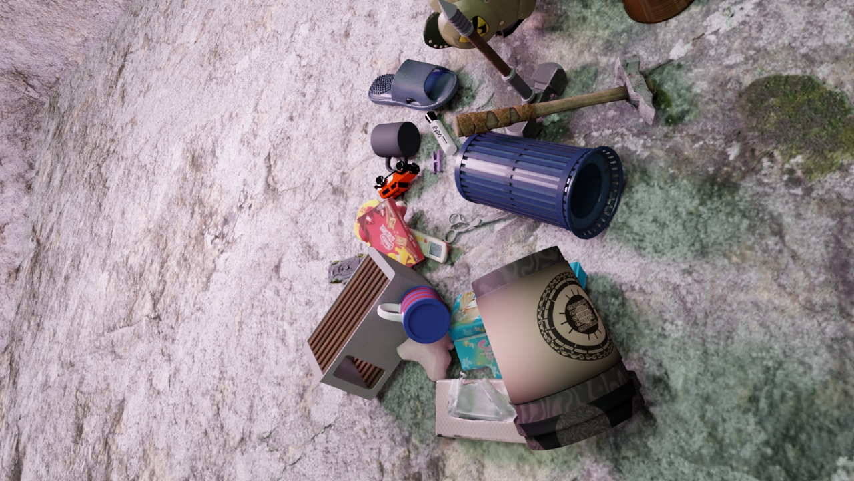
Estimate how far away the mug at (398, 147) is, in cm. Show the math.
Endpoints: (392, 122), (392, 171)
True size: about 10.2 cm
Size in pixels = 171 - 122 = 49 px
Focal length: about 610 px
Distance = focal length * true size / size in pixels = 610 * 10.2 / 49 = 127.0 cm
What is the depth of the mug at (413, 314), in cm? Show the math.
Endpoints: (381, 317), (434, 288)
True size: about 9.7 cm
Size in pixels = sqrt((434 - 381)^2 + (317 - 288)^2) = 60 px
Distance = focal length * true size / size in pixels = 610 * 9.7 / 60 = 98.6 cm
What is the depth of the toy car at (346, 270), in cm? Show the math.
Endpoints: (328, 267), (364, 256)
True size: about 7.7 cm
Size in pixels = sqrt((364 - 328)^2 + (267 - 256)^2) = 38 px
Distance = focal length * true size / size in pixels = 610 * 7.7 / 38 = 123.6 cm
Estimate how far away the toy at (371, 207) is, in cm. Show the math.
Endpoints: (356, 238), (403, 201)
True size: about 11.9 cm
Size in pixels = sqrt((403 - 356)^2 + (238 - 201)^2) = 60 px
Distance = focal length * true size / size in pixels = 610 * 11.9 / 60 = 121.0 cm
